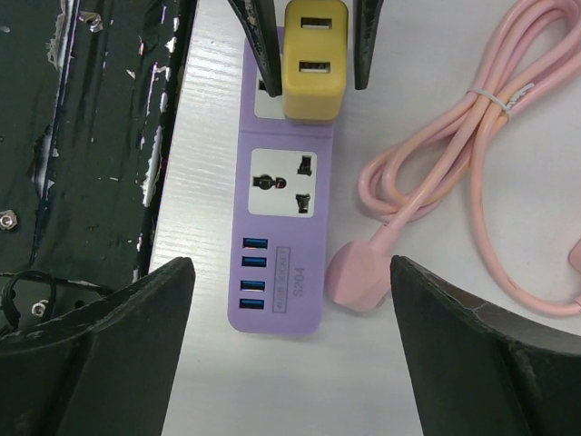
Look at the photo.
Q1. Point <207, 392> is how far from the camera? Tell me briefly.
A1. Point <207, 392> is at a depth of 23.2 cm.

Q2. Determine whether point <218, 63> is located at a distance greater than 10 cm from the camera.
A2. yes

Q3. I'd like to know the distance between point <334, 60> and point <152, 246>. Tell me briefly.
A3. Going straight from point <334, 60> to point <152, 246> covers 15.0 cm.

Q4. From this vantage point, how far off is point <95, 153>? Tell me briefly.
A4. Point <95, 153> is at a depth of 22.9 cm.

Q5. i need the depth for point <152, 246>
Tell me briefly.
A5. The distance from the camera to point <152, 246> is 23.4 cm.

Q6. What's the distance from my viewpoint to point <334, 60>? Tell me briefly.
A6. The depth of point <334, 60> is 15.4 cm.

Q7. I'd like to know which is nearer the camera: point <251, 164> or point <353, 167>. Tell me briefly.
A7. Between point <251, 164> and point <353, 167>, the one that comes first in depth is point <251, 164>.

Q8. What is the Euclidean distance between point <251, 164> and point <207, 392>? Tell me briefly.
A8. The distance from point <251, 164> to point <207, 392> is 13.8 cm.

